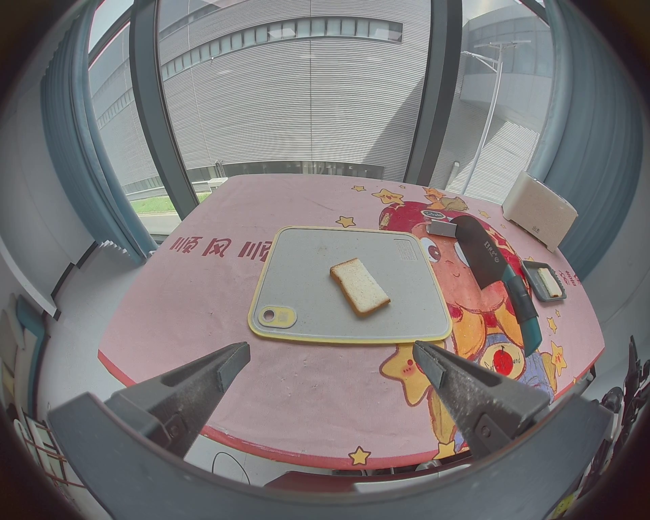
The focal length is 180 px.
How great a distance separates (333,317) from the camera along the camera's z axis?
0.655 ft

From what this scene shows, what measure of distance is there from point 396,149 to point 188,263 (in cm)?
89.0

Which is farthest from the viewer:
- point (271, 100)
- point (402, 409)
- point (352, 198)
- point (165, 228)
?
point (165, 228)

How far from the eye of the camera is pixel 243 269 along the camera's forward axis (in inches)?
9.84

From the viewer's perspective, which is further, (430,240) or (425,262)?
(430,240)

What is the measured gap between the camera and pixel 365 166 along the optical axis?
793 mm

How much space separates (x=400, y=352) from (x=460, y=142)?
94.1 cm

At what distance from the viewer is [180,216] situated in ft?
3.347

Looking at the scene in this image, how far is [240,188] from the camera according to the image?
44.2 centimetres

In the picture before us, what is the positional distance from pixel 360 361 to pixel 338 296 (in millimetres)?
82

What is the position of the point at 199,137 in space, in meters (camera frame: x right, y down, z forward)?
(-0.712, -0.701, 0.744)

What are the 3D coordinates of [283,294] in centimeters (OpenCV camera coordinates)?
(-5.2, 4.3, 21.9)

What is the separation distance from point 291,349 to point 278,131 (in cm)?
90.4

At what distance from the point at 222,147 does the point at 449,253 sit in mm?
1121

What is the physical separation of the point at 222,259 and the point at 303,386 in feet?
0.731

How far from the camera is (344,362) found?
0.169 m

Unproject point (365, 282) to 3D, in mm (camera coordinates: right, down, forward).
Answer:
(51, 28, 220)

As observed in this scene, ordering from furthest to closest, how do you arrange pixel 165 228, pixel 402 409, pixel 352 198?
pixel 165 228 → pixel 352 198 → pixel 402 409

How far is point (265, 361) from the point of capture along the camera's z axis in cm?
16.7

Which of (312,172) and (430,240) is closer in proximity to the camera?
(430,240)

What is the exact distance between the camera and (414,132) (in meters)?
0.656

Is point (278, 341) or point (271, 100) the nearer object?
point (278, 341)

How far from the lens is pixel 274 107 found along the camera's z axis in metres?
0.624
